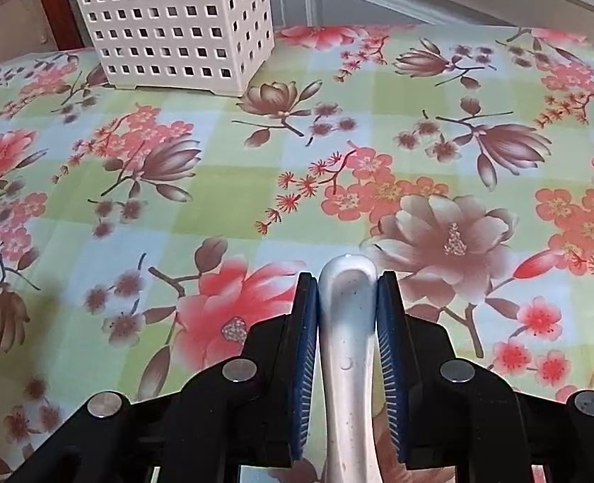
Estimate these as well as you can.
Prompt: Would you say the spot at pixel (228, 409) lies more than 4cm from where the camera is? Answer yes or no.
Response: yes

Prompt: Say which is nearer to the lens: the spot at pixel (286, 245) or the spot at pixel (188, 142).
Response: the spot at pixel (286, 245)

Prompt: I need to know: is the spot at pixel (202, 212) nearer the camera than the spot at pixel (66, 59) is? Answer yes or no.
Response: yes

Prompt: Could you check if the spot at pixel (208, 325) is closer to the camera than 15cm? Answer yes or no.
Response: no

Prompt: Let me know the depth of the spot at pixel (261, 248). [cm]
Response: 23.9cm

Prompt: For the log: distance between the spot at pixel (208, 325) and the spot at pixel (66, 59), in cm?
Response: 38.8cm

